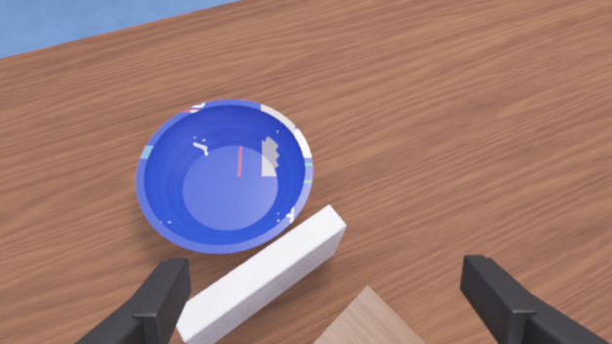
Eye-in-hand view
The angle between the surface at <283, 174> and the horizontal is 48°.
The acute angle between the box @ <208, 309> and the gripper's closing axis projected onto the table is 36°.
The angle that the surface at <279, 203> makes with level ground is 49°.
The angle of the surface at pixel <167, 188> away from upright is 39°.
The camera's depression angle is 61°.
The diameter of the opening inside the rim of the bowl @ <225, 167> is 105 millimetres.
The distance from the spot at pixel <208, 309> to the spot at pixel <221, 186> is 103 millimetres.
